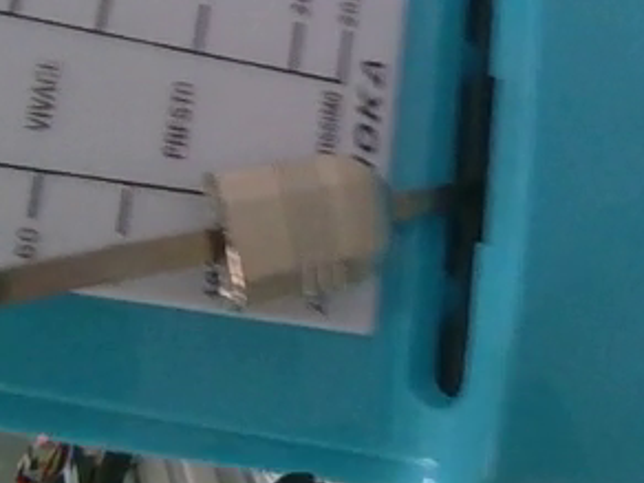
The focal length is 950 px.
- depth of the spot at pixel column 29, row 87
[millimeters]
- 115 mm
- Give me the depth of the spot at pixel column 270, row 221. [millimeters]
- 108 mm
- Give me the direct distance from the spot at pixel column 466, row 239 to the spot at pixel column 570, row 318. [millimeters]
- 17 mm
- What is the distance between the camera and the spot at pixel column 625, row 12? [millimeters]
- 112 mm
